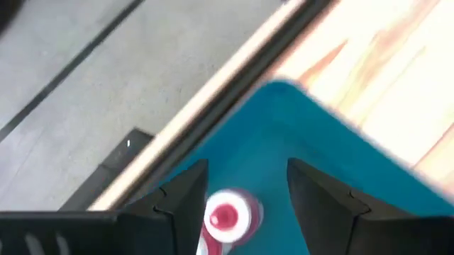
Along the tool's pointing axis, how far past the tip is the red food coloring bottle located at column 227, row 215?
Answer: 0.008 meters
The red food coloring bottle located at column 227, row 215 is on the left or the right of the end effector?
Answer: left
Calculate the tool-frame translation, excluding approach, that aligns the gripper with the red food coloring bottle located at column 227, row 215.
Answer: left: 0.011 meters / down: 0.034 meters
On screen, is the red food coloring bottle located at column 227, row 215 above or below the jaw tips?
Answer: below
